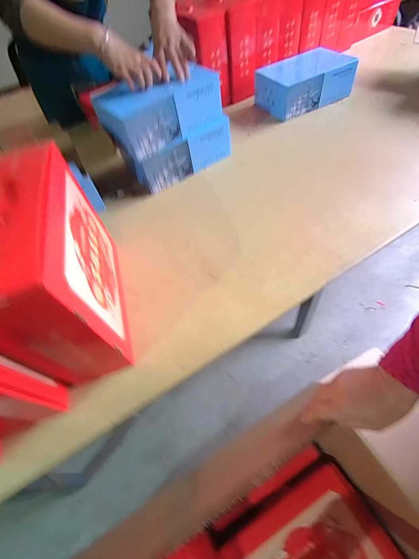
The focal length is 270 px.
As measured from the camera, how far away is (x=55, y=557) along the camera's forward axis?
33.51 inches

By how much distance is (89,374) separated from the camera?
0.48m

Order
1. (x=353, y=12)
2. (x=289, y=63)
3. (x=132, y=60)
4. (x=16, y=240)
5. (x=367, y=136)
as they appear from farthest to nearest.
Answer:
(x=353, y=12), (x=289, y=63), (x=367, y=136), (x=132, y=60), (x=16, y=240)

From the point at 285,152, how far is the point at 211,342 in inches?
23.14

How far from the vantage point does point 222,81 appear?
39.71 inches

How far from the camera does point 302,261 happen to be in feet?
1.94

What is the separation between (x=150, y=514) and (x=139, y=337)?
0.27 m

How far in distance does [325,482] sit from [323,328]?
2.160ft

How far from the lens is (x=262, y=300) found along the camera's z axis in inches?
21.70

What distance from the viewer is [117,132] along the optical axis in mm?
691

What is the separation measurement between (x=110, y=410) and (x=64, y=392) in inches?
3.44

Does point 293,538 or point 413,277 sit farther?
point 413,277

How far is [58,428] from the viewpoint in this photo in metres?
0.46

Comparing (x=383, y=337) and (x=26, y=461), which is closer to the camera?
(x=26, y=461)

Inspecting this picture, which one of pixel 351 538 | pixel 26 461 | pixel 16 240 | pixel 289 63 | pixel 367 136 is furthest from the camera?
pixel 289 63

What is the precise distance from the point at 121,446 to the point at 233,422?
1.413 ft

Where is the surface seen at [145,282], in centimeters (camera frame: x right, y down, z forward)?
(-14.9, 0.6, 62.2)

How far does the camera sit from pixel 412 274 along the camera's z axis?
4.263ft

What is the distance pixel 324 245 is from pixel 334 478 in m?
0.55

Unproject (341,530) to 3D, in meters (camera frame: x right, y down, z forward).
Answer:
(0.286, 0.542, 0.582)

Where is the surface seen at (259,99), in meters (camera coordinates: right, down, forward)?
(0.187, -0.669, 1.002)

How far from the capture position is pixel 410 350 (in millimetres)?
316

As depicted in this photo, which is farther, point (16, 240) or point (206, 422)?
point (206, 422)
